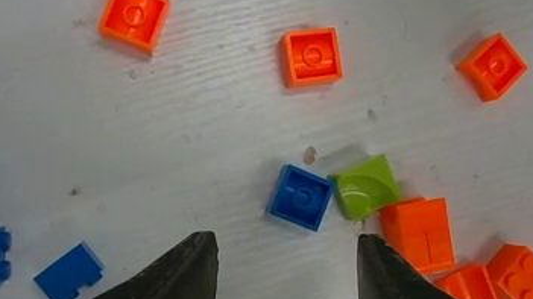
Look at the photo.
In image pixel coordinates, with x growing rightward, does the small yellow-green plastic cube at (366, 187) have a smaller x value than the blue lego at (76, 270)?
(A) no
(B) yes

(A)

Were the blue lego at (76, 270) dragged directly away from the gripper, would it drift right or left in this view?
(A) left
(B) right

(A)

